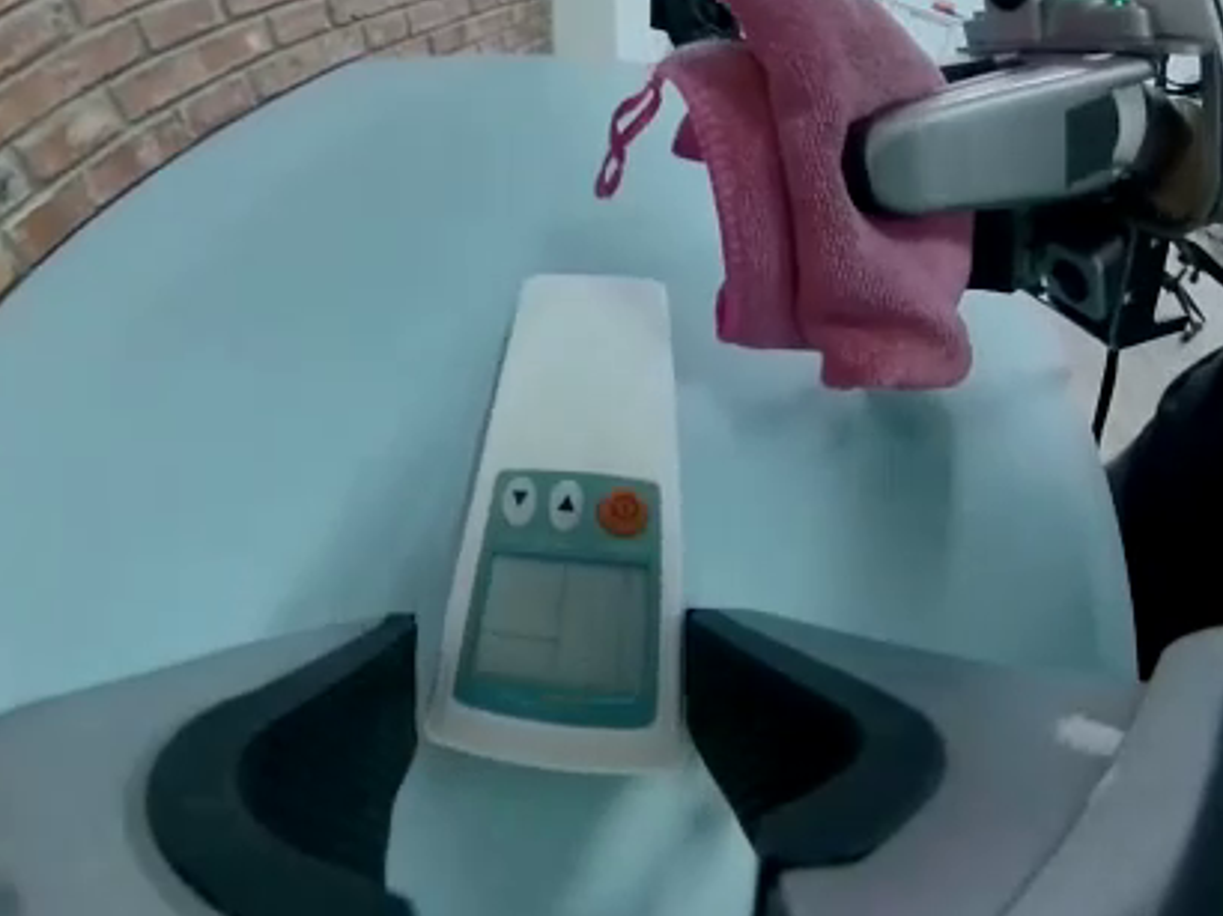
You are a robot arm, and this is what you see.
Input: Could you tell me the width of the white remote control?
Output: 2.2 inches
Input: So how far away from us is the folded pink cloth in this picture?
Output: 3.6 inches
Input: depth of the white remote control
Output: 4.6 inches
